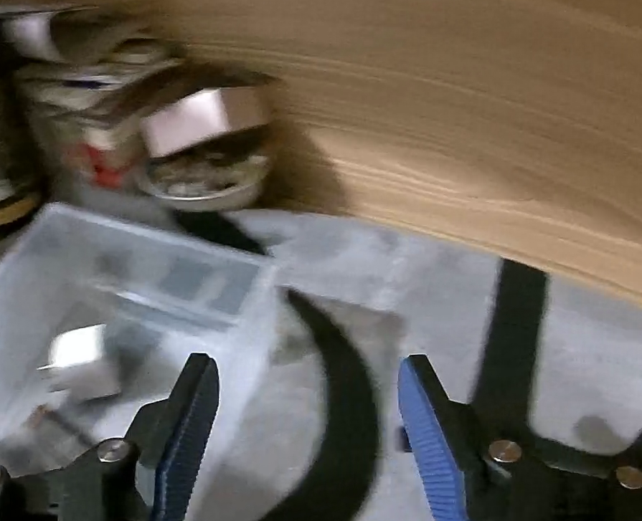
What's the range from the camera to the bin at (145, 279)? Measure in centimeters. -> About 26.7 cm.
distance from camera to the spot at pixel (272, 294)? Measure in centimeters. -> Approximately 22.6 cm.
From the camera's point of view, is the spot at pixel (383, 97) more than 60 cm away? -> no
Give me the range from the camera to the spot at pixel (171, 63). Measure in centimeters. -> 32.7 cm or so.
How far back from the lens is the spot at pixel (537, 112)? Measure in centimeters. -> That's 27.6 cm.
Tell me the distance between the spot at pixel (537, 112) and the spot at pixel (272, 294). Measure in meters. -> Roughly 0.222 m.
